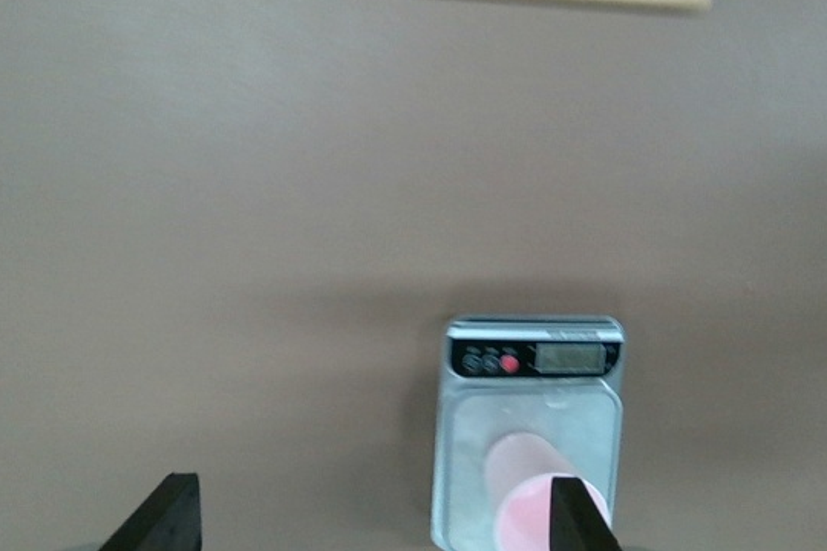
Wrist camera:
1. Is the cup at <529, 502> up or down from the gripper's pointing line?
down
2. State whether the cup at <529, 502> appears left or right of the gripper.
right
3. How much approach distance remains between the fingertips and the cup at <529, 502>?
approx. 20.8 centimeters
